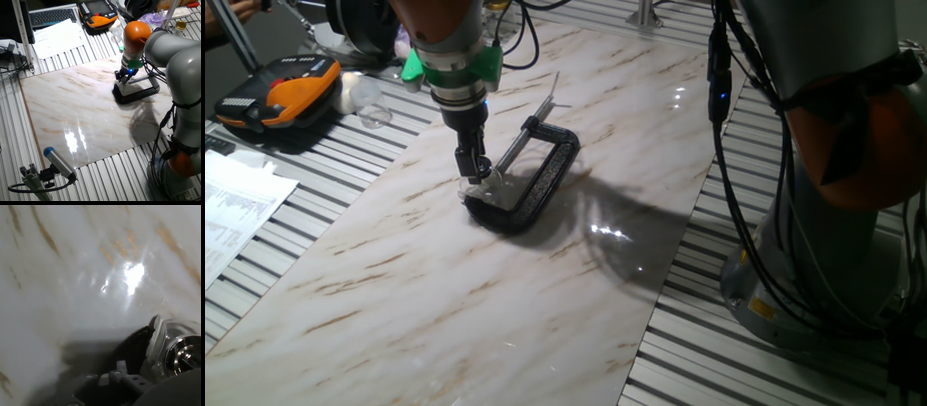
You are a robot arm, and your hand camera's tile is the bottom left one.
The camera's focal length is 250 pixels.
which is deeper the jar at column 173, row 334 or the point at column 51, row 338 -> It would be the point at column 51, row 338.
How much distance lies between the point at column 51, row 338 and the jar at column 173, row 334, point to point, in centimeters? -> About 14.7 cm.
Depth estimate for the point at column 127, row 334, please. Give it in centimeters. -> About 31.0 cm from the camera.
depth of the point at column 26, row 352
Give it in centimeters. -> 31.2 cm from the camera.
